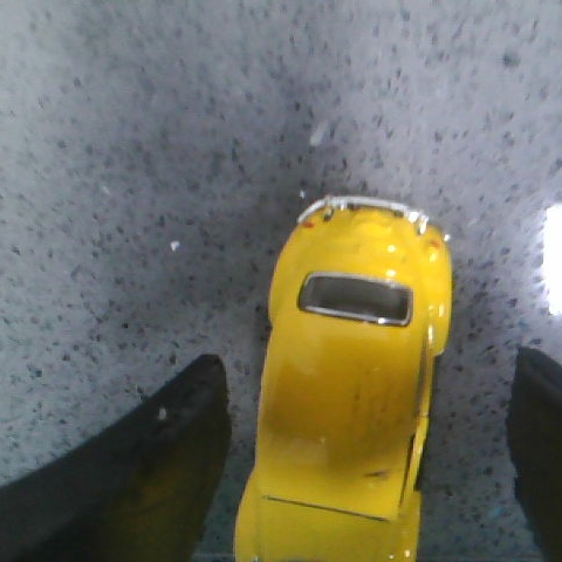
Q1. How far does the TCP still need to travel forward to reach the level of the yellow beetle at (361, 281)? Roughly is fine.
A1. 2 centimeters from the fingertips.

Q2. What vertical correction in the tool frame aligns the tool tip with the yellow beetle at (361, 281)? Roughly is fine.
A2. Move 2 centimeters up.

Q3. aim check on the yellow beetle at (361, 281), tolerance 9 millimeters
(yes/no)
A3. no

